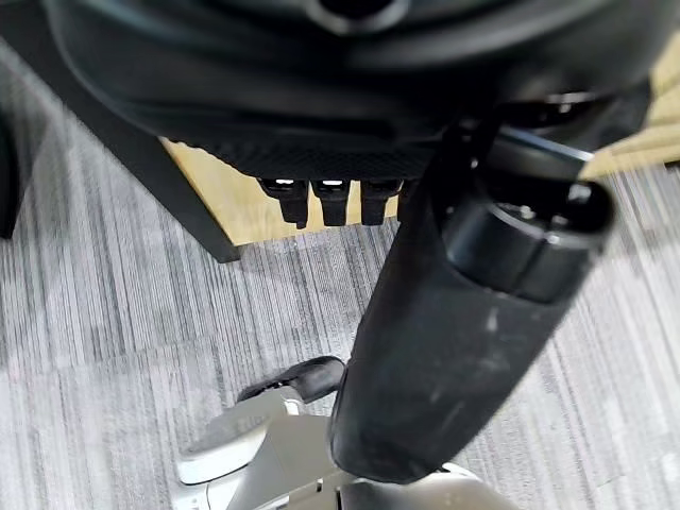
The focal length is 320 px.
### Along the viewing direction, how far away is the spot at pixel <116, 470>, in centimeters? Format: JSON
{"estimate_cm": 53.9}

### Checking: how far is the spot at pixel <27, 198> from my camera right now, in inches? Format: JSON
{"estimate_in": 23.2}

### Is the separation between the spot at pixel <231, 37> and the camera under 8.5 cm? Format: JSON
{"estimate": true}

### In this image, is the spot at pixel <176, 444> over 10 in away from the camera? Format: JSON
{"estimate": true}

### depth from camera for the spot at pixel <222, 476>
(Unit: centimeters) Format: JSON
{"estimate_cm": 28.9}

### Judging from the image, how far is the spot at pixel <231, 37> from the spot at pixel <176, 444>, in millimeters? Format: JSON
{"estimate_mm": 682}

